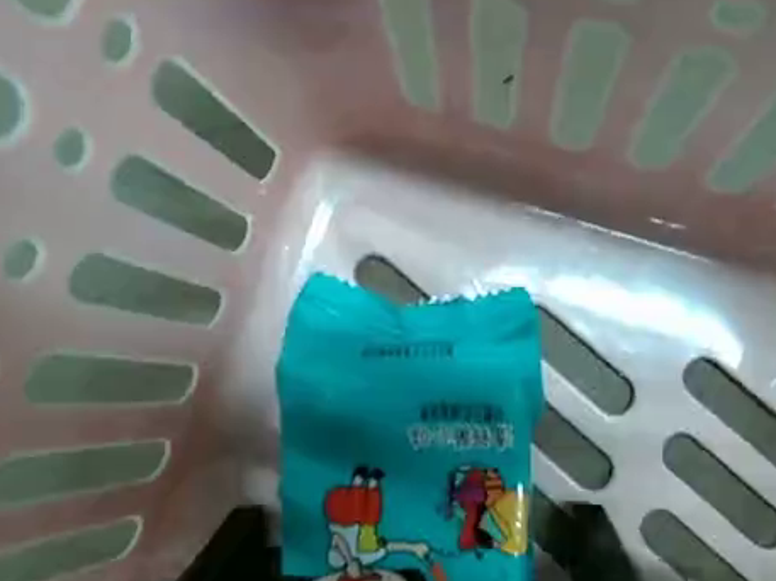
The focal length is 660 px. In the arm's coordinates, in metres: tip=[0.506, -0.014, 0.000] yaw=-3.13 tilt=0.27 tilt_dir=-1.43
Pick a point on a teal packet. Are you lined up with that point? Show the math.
Teal packet: at (408, 474)
Where the gripper would land: (423, 520)
Offset right in the picture ~ 0.001 m
Offset up in the picture ~ 0.015 m
Picture right, in the arm's axes = (cos(yaw), sin(yaw)) = (cos(-3.13), sin(-3.13)) = (-1.000, -0.012)
Picture up, in the arm's axes = (-sin(yaw), cos(yaw)) = (0.012, -1.000)
Move = offset right * picture right + offset up * picture up = 0.001 * (-1.000, -0.012) + 0.015 * (0.012, -1.000) = (-0.001, -0.015) m
New position = tip + move = (0.506, -0.014) + (-0.001, -0.015) = (0.505, -0.029) m
Length of the move = sqrt((-0.001)**2 + (-0.015)**2) = 0.015 m
Lined up (within 0.02 m)? 0.015 < 0.02, so yes
